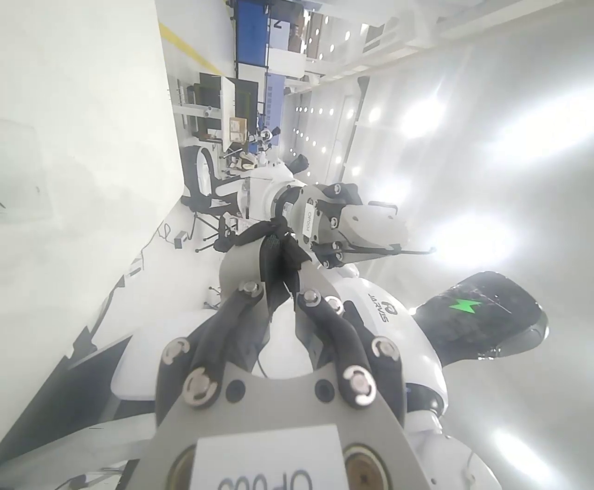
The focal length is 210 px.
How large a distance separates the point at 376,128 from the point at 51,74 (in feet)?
21.117

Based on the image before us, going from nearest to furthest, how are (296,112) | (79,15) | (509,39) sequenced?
(79,15) → (509,39) → (296,112)

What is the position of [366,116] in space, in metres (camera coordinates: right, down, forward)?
(2.231, -3.499, 5.693)

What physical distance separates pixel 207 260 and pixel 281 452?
13.468 feet

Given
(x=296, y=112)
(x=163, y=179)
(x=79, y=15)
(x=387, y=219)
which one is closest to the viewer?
(x=387, y=219)

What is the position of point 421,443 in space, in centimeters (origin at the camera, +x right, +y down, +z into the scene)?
(21.2, 31.2, 32.2)

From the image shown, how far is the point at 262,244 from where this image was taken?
0.378ft

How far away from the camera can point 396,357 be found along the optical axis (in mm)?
69

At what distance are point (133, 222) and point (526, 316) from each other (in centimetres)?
86.0

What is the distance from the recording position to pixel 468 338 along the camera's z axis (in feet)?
1.487

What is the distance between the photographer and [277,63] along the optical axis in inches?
212.23

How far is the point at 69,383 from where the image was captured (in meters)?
0.483

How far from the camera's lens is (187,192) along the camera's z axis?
2436 millimetres

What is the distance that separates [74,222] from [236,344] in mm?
382

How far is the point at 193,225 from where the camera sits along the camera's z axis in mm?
3003

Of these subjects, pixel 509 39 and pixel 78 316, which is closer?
pixel 78 316

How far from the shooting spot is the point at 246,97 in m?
2.734

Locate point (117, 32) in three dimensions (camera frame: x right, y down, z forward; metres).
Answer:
(-0.318, -0.398, 0.390)

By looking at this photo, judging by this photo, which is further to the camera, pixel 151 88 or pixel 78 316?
pixel 151 88

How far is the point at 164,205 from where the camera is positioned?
2.009 ft

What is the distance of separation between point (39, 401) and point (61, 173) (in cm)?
50.7

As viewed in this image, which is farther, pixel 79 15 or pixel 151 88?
pixel 151 88

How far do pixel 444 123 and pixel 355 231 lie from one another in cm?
544.8
